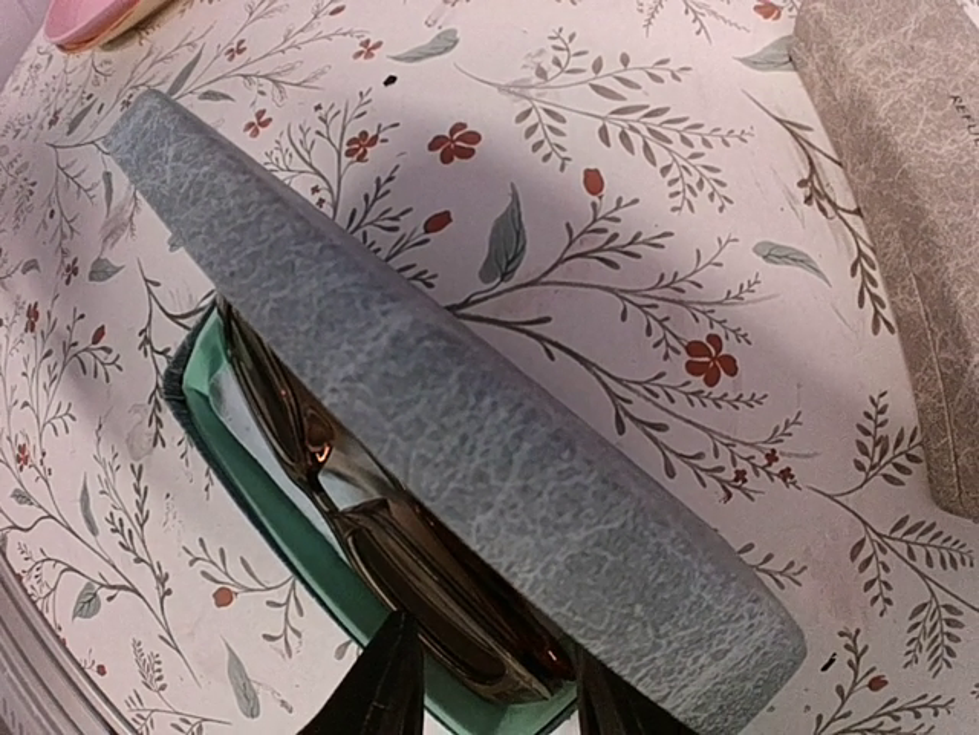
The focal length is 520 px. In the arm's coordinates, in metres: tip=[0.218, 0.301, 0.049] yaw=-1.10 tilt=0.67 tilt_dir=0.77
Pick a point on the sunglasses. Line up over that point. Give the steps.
Sunglasses: pixel (383, 529)
Going straight down, the gripper lands at: (516, 608)
Gap right in the image ≈ -0.033 m
Gap up in the image ≈ 0.018 m
Image right, in the arm's axes = (cos(yaw), sin(yaw)) = (cos(-1.10), sin(-1.10)) = (0.454, -0.891)
Image up, in the arm's axes = (-sin(yaw), cos(yaw)) = (0.891, 0.454)
Move = gap right * image right + gap up * image up = -0.033 * (0.454, -0.891) + 0.018 * (0.891, 0.454) = (0.001, 0.038) m
Target = tip + move = (0.218, 0.301) + (0.001, 0.038) = (0.219, 0.339) m
Distance to move = sqrt(0.001^2 + 0.038^2) = 0.038 m
Lined up to begin with (within 0.02 m)? 0.038 >= 0.02, so no
